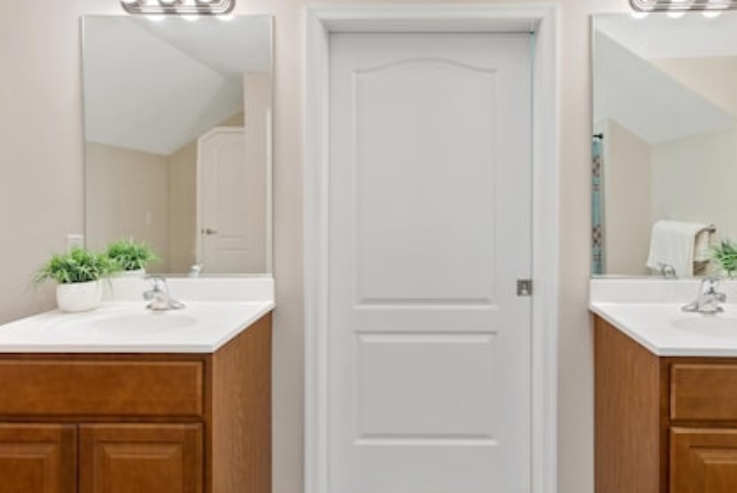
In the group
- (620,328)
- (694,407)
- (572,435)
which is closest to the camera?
(694,407)

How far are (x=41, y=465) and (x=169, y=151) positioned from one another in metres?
1.16

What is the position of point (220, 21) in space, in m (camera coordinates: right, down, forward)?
(-0.57, -0.87, 2.37)

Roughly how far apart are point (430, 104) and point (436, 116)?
0.06 metres

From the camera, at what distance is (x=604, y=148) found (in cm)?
226

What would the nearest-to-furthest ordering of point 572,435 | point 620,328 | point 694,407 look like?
point 694,407 < point 620,328 < point 572,435

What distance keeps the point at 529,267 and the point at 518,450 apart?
0.76 m

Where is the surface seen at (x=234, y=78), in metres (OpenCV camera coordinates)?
(-0.52, -0.66, 2.39)

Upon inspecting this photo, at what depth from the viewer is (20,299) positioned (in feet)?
8.33

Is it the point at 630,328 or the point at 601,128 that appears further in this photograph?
the point at 601,128

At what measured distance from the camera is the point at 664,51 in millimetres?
2194

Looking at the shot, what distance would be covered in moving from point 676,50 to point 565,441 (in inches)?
61.7

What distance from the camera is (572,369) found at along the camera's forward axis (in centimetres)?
235

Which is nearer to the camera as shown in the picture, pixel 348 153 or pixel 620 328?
pixel 620 328

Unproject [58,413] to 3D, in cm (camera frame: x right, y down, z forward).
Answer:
(-84, 45, 179)

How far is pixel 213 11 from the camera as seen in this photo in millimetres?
2352

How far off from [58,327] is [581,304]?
5.99 ft

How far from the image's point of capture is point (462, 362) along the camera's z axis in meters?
2.56

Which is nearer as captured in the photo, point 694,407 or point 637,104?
point 694,407

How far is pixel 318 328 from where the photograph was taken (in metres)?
2.44

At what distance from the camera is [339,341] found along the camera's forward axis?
2604 millimetres

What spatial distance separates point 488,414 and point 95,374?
1.51m

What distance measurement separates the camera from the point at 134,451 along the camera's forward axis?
1762mm
